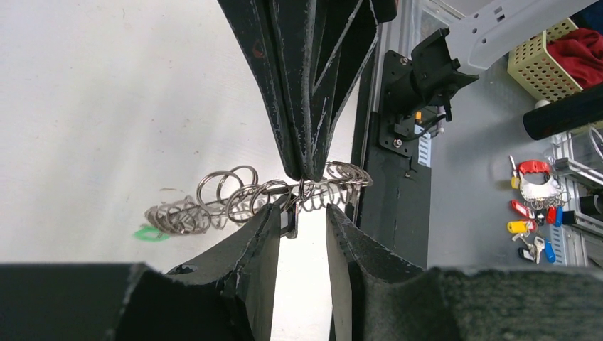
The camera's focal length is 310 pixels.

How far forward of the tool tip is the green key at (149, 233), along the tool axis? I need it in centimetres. 8.0 cm or so.
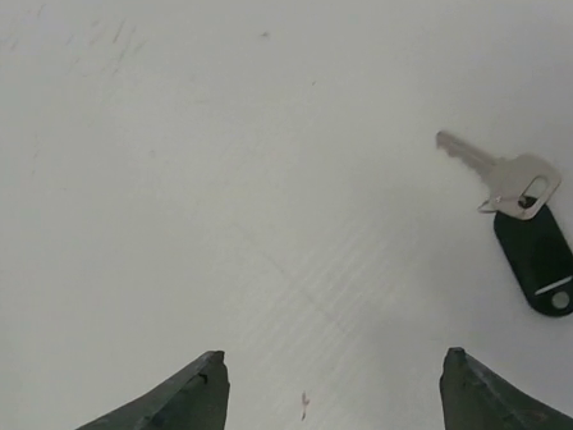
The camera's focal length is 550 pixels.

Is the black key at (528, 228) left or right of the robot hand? For the black key at (528, 228), it's right.
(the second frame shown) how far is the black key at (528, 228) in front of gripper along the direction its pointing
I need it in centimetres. Approximately 7.1 cm.
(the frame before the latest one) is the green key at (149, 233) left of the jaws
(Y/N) Y.
